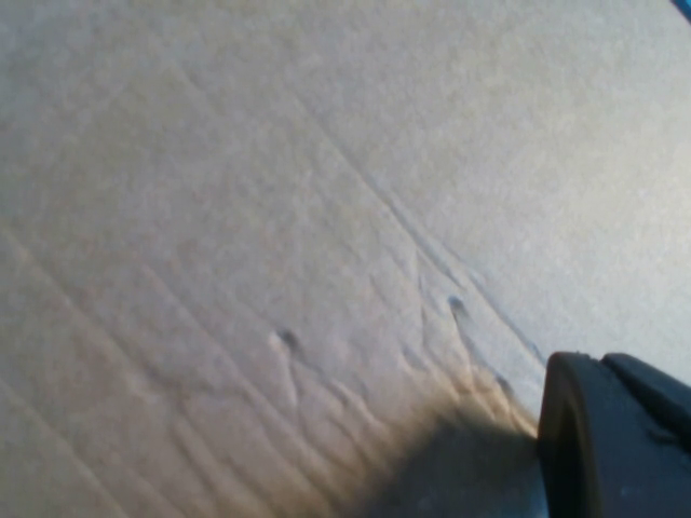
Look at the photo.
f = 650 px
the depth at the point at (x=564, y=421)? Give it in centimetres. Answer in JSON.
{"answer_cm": 10.4}
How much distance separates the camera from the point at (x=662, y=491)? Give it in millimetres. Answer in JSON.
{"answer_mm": 76}
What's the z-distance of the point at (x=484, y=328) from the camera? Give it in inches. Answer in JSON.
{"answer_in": 6.2}
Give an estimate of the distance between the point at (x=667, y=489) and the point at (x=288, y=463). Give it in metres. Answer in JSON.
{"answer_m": 0.068}
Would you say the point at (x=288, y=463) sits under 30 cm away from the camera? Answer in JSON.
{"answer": true}
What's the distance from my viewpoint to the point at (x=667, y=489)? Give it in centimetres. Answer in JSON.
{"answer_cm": 7.6}
